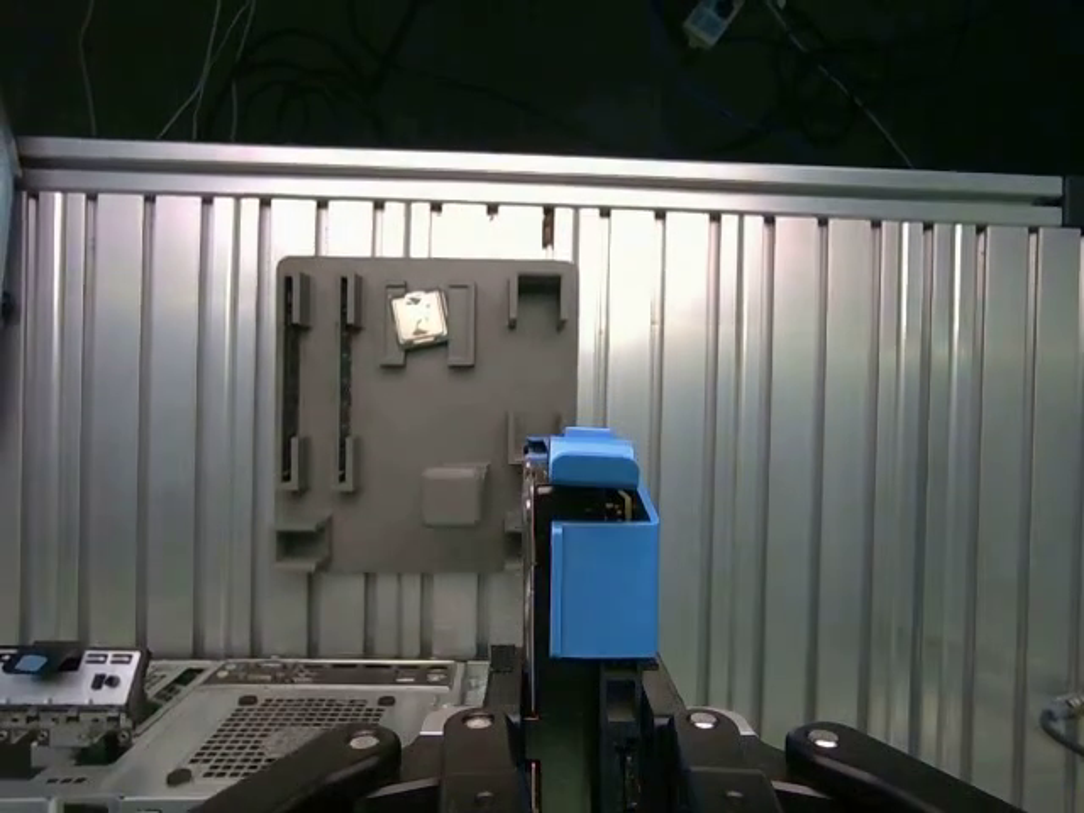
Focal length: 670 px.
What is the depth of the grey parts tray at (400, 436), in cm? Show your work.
Physical size: about 21.7 cm
Edges: (423, 571), (428, 259)
Size in pixels = sqrt((428 - 423)^2 + (571 - 259)^2) = 312 px
Distance = focal length * physical size / size in pixels = 670 * 21.7 / 312 = 46.6 cm
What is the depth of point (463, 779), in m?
0.091
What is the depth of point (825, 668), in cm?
48.6
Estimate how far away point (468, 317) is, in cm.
45.8
